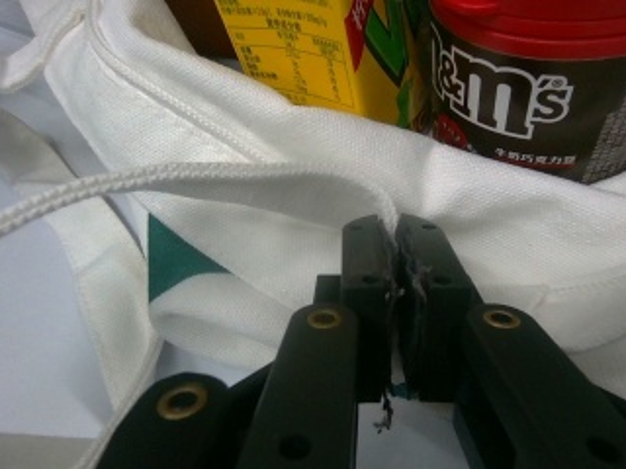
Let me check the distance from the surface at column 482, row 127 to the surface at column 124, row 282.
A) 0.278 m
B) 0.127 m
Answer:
B) 0.127 m
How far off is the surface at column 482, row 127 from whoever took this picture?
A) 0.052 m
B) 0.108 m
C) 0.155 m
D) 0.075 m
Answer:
B) 0.108 m
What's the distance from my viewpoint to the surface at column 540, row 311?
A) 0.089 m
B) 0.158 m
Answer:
A) 0.089 m
